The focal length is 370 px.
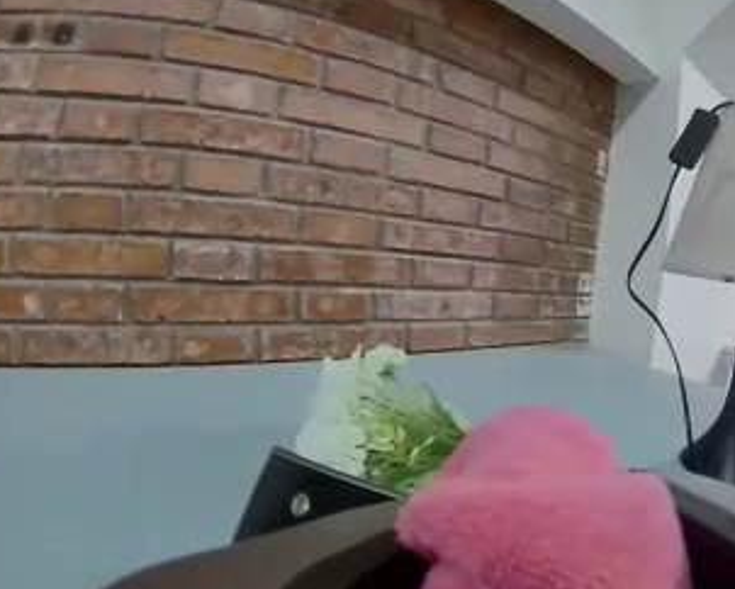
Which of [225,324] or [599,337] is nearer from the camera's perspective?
[225,324]

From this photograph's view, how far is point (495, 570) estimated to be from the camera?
6.0 cm

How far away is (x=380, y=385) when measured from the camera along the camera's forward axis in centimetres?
29.7

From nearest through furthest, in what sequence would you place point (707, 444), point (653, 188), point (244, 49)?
point (707, 444), point (244, 49), point (653, 188)

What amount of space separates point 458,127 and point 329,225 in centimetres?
28.0

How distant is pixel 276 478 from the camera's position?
0.139 m

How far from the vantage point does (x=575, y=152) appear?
68.6 centimetres

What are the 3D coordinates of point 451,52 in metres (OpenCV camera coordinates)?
(0.114, -0.427, 0.581)

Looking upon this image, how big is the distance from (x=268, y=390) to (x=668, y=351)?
768 mm

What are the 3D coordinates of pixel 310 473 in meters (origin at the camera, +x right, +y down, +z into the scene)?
(-0.024, 0.065, 0.136)

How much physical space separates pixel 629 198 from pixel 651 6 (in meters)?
0.468

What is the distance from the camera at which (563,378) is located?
51.4 cm

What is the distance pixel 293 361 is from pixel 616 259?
69.0 cm

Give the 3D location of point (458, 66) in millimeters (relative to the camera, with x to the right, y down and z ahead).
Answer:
(131, -405, 588)

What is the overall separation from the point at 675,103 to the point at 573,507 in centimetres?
87.3

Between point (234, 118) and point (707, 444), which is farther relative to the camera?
point (234, 118)

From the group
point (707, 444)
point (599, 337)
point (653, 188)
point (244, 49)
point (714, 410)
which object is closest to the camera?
point (707, 444)

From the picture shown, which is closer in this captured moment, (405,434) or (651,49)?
(405,434)

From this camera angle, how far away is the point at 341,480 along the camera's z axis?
131 millimetres

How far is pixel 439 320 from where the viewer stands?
25.64 inches

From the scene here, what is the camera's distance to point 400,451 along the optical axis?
0.872ft

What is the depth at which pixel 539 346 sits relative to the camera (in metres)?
0.709

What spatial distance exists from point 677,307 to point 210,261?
874 millimetres
